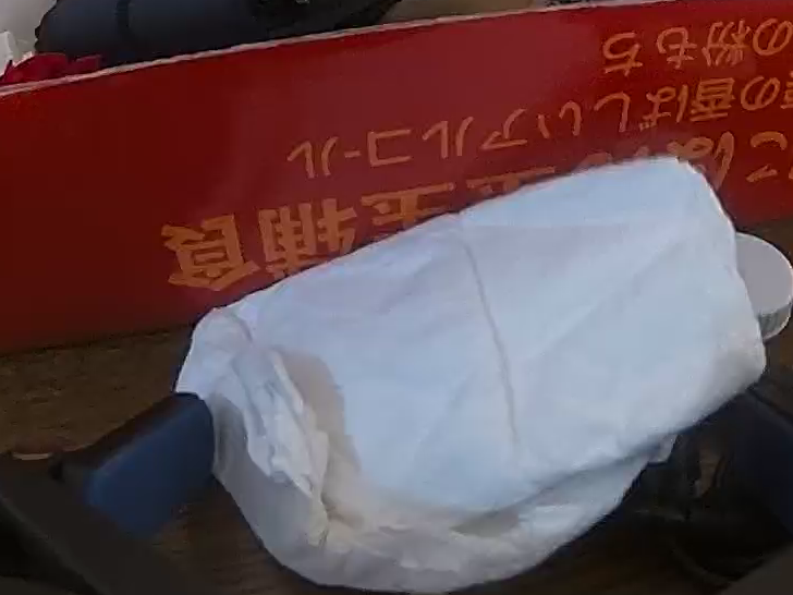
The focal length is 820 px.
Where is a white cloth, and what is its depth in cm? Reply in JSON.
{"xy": [438, 402], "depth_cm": 11.7}
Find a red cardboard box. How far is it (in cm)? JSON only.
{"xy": [130, 196], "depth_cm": 15.2}
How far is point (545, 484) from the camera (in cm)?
11.2
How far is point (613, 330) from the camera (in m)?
0.12
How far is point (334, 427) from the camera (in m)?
0.12
